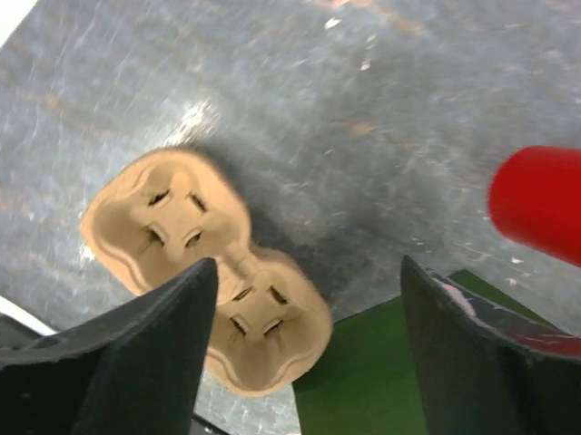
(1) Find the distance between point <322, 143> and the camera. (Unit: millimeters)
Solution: 371 millimeters
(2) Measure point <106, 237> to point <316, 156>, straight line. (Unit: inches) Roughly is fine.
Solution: 8 inches
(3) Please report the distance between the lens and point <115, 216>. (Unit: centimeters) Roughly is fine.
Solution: 30 centimeters
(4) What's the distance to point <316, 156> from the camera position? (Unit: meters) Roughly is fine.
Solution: 0.37 meters
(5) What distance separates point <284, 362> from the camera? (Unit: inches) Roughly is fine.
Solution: 13 inches
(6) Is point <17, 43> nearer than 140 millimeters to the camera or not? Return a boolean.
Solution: false
